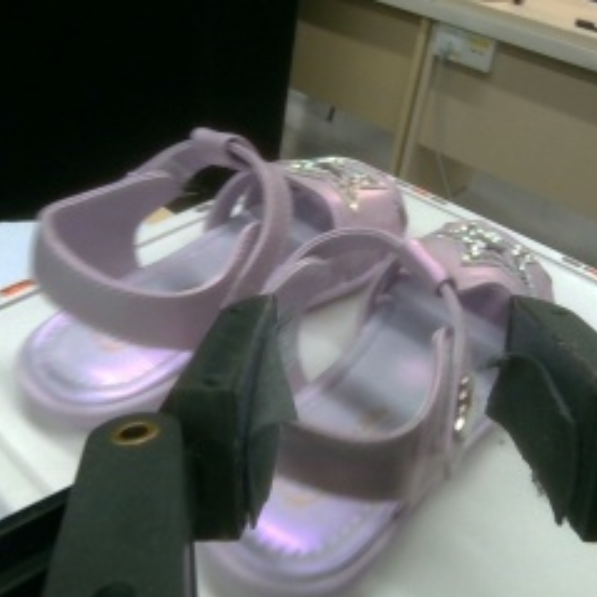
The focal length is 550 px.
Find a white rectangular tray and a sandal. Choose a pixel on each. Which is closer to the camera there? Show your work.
White rectangular tray: at (480, 545), depth ≈ 15.8 cm
Sandal: at (106, 355), depth ≈ 18.3 cm
Compare the depths: 15.8 < 18.3
Closer: white rectangular tray
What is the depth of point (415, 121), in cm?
162.1
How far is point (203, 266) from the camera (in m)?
0.225
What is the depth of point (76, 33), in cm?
98.9
